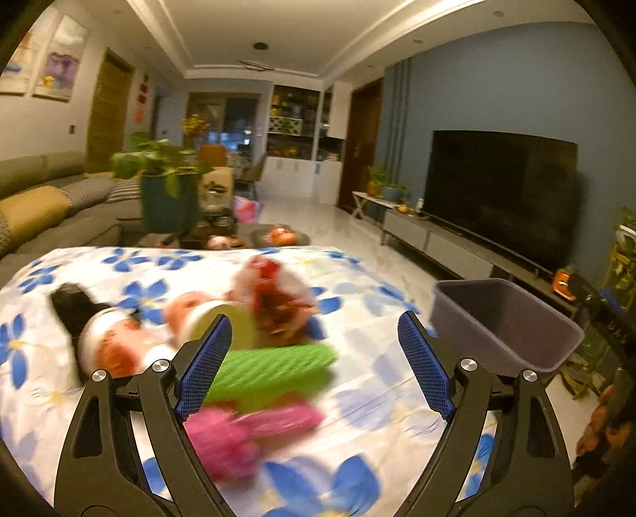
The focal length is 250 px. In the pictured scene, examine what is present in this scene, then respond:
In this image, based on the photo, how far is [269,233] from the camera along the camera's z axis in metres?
0.93

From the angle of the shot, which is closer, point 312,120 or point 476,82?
point 476,82

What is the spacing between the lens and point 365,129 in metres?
3.56

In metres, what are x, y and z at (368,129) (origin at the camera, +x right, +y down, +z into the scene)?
(0.838, -1.988, 3.453)

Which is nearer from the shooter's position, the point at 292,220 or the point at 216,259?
the point at 216,259

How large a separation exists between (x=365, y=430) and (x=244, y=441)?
0.292ft

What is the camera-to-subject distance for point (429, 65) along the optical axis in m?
1.91

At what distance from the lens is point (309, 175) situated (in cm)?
483.2

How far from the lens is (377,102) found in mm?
3137

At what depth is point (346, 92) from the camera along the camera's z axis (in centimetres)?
383.2

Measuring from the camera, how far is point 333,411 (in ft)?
0.52

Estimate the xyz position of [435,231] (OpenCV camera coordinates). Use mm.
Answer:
(977, -184, 1800)

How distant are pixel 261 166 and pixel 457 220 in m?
2.87

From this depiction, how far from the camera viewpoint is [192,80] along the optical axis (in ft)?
11.48

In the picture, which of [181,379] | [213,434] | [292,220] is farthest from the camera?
[292,220]

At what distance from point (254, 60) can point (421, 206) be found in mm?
3829

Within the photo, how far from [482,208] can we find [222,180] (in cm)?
213.4

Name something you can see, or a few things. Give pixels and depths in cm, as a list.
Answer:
- flowered tablecloth [357, 406]: 16.1 cm
